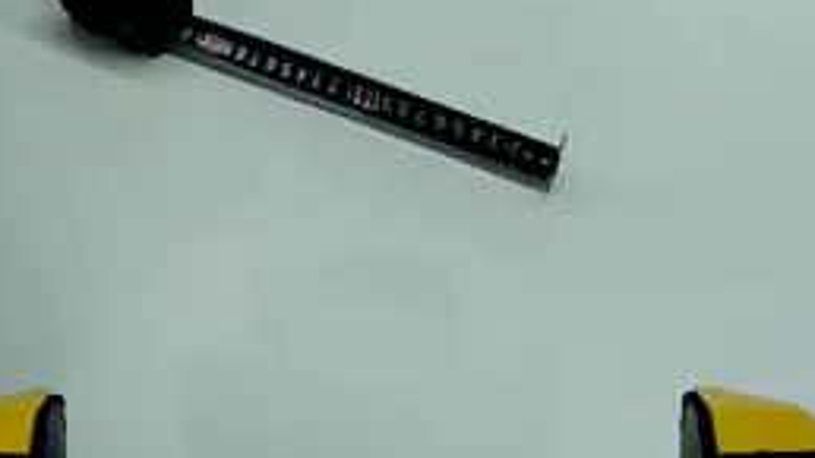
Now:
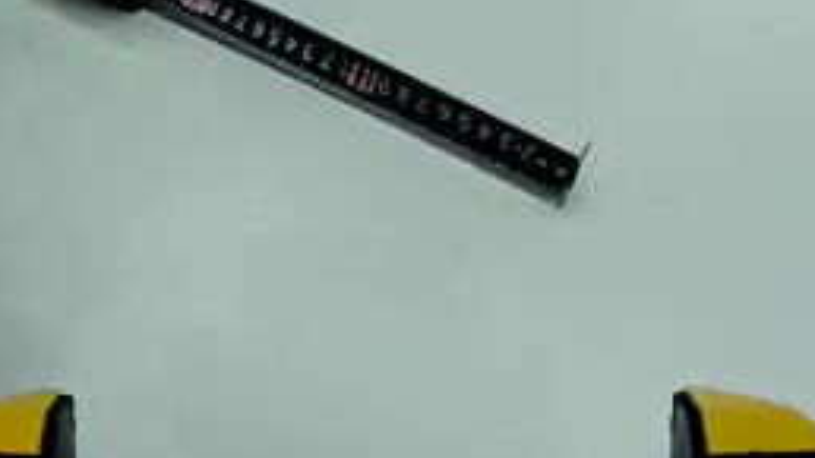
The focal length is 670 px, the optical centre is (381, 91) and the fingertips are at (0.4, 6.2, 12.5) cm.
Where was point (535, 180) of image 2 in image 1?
[523, 172]
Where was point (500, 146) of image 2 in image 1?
[490, 146]
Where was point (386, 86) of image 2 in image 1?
[388, 103]
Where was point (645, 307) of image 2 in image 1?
[632, 291]
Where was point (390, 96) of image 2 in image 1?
[391, 111]
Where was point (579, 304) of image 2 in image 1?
[571, 289]
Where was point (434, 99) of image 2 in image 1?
[430, 110]
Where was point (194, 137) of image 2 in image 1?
[217, 163]
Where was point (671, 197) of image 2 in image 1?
[649, 189]
